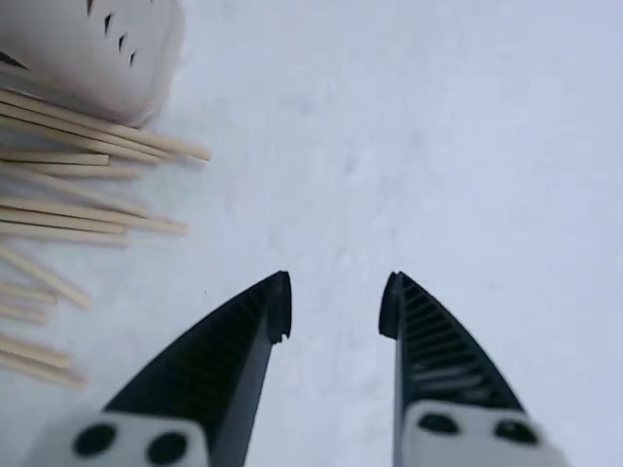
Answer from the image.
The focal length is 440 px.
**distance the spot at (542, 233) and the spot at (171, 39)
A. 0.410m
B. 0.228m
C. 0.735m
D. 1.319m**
B

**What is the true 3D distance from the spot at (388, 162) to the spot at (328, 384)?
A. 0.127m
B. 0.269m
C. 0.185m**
A

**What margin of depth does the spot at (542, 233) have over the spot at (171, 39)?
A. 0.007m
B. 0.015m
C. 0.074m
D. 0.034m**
D

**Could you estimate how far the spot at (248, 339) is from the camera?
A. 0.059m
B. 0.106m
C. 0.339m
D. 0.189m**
B

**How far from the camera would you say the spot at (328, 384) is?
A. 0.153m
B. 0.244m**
B

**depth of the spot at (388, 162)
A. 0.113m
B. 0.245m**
B

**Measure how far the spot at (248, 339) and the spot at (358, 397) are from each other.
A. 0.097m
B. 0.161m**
B

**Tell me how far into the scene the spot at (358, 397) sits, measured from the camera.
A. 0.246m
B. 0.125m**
A

